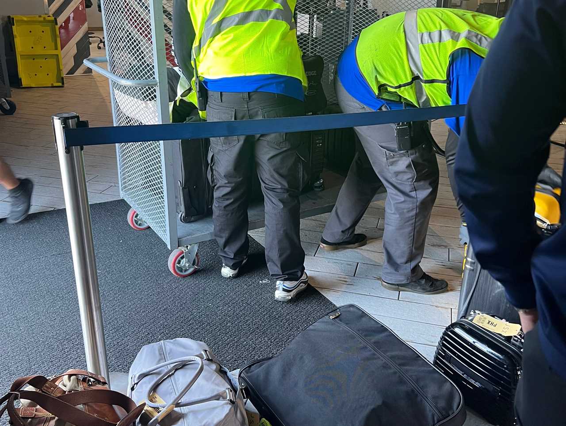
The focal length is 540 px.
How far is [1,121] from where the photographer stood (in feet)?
17.7

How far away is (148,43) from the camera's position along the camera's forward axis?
2.29 meters

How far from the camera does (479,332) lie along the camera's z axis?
1711 millimetres

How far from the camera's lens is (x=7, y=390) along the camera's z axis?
6.07ft

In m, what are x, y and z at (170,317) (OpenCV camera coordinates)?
(-0.48, 0.45, 2.32)

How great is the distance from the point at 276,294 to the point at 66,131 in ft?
4.37

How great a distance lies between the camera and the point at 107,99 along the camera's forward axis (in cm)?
650

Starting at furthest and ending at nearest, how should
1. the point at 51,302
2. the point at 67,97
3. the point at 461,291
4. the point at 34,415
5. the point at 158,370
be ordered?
the point at 67,97 > the point at 51,302 > the point at 461,291 > the point at 158,370 > the point at 34,415

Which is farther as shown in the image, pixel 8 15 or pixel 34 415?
pixel 8 15

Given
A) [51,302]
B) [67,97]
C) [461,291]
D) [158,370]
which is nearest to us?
[158,370]

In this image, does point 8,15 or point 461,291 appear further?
point 8,15

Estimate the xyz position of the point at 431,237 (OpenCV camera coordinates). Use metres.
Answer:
(0.88, 0.14, 3.19)

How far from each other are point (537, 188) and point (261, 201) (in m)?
1.44

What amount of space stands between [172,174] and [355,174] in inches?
38.2

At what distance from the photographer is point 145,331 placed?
87.6 inches

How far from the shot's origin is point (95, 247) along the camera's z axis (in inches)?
116

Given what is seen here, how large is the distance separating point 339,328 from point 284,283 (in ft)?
2.44

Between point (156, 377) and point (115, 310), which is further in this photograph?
point (115, 310)

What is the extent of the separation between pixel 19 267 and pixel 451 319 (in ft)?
6.83

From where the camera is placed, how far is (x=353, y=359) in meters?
1.56

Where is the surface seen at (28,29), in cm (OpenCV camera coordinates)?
(-320, -230, 678)

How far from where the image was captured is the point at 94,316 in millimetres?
1556

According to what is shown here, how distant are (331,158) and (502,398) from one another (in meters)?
2.06
